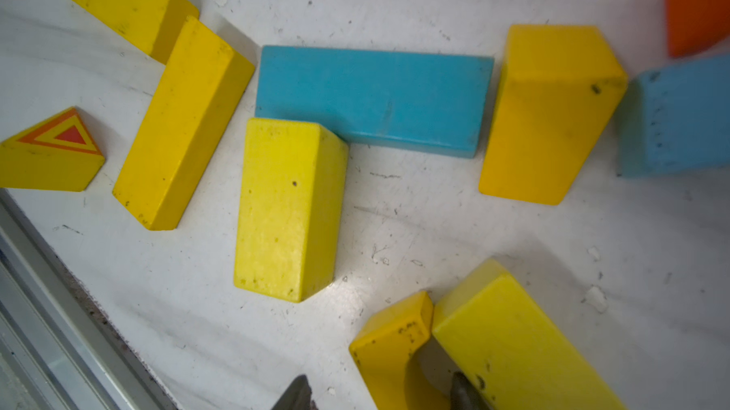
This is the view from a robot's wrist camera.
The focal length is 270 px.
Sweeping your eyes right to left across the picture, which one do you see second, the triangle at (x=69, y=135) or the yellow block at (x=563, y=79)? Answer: The triangle.
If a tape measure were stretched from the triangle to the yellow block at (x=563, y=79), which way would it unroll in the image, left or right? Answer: Right.
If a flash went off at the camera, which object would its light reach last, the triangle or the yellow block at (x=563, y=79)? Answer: The triangle.
